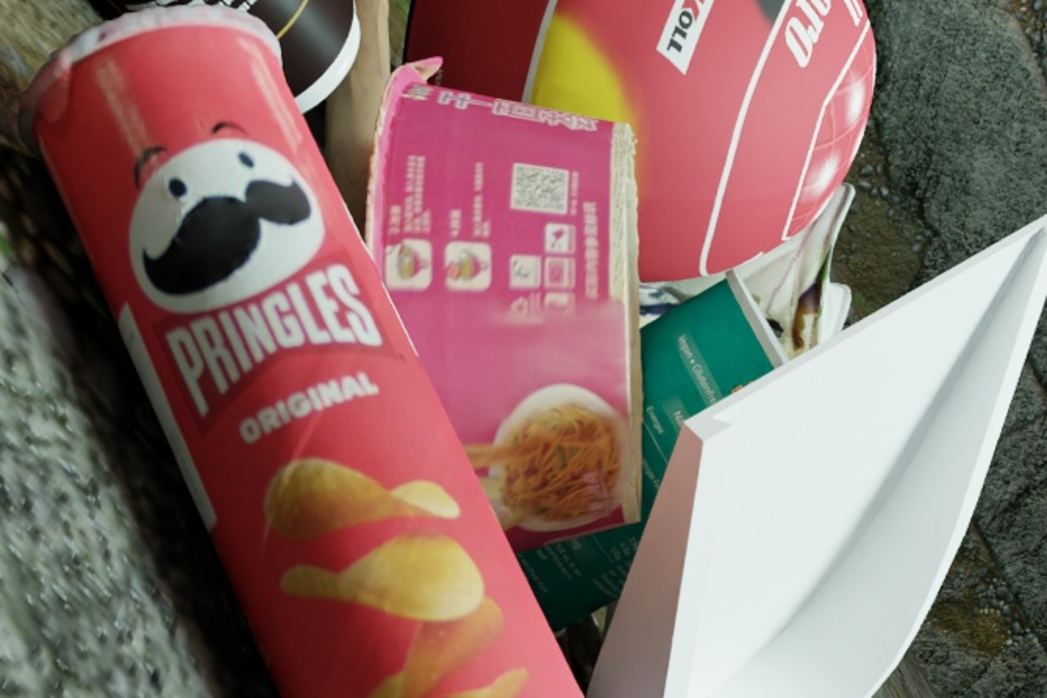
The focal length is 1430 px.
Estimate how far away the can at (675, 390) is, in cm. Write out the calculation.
Endpoints: (747, 294), (535, 597)
True size ~ 15.7 cm
Size in pixels = sqrt((747 - 535)**2 + (597 - 294)**2) = 370 px
Depth = focal length * true size / size in pixels = 1430 * 15.7 / 370 = 60.7 cm
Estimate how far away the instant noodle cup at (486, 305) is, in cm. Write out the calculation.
Endpoints: (520, 102), (517, 552)
True size ~ 15.6 cm
Size in pixels = sqrt((520 - 517)**2 + (552 - 102)**2) = 450 px
Depth = focal length * true size / size in pixels = 1430 * 15.6 / 450 = 49.6 cm
